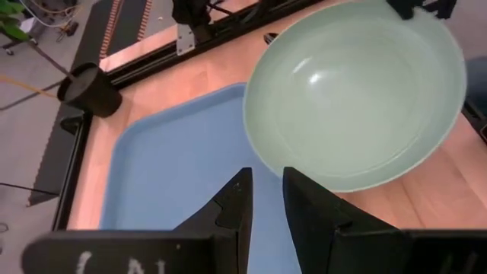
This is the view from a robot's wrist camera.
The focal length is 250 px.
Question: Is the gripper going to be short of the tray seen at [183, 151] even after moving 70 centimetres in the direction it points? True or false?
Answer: False.

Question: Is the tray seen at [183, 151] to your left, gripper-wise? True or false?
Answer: True.

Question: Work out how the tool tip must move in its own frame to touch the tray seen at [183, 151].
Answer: 13.1 centimetres left; 13.0 centimetres down; 34.6 centimetres forward.

